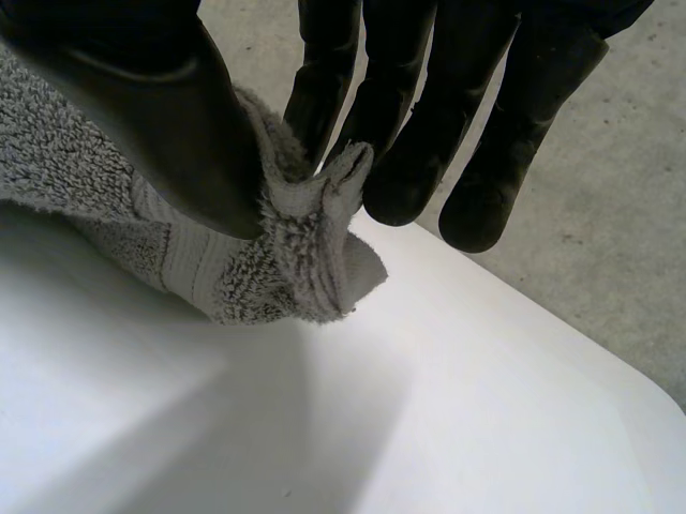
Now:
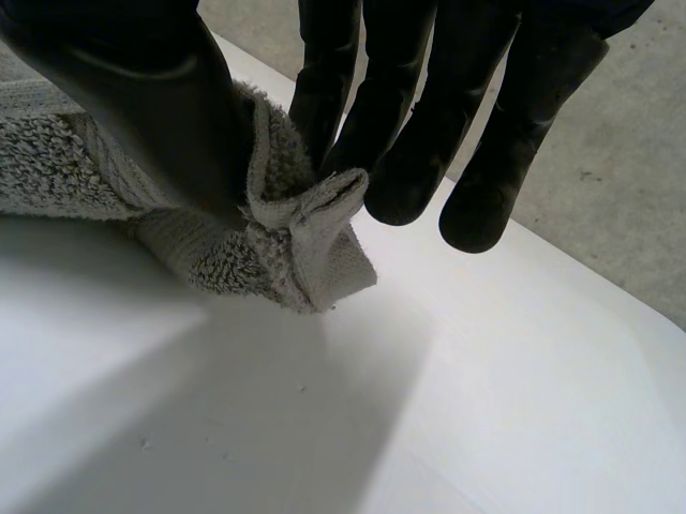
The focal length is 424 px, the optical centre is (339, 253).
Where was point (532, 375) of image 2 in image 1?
[512, 458]
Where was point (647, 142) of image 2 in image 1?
[624, 210]
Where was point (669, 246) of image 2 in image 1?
[648, 309]
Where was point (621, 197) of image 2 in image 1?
[601, 260]
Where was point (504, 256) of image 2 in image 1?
[488, 322]
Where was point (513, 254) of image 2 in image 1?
[498, 318]
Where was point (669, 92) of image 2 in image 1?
[641, 164]
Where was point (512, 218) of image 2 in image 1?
[498, 277]
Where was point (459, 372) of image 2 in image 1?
[439, 460]
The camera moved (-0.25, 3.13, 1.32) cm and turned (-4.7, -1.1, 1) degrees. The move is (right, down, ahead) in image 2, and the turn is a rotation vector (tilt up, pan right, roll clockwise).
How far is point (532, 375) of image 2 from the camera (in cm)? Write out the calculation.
Same point in image 1: (512, 458)
Lens distortion: small
Without the rotation = (512, 458) rotated by (4.7, 1.1, -1) degrees = (519, 415)
Parallax in y = 415 - 375 = 40 px
Pixels from centre = 415 - 253 = 162 px
Depth = (focal length * move down - pixels from centre * move ahead) / parallax = (424 * 3.13 - 162 * 1.32) / 40 = (1327.12 - 213.84) / 40 = 1113.28 / 40 = 27.8 cm
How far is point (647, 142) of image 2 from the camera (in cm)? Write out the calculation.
Same point in image 1: (624, 210)
Lens distortion: small
Without the rotation = (624, 210) rotated by (4.7, 1.1, -1) degrees = (638, 168)
Parallax in y = 168 - 142 = 26 px
Pixels from centre = 168 - 253 = -85 px
Depth = (focal length * move down - pixels from centre * move ahead) / parallax = (424 * 3.13 - (-85) * 1.32) / 26 = (1327.12 - (-112.2)) / 26 = 1439.32 / 26 = 55.4 cm
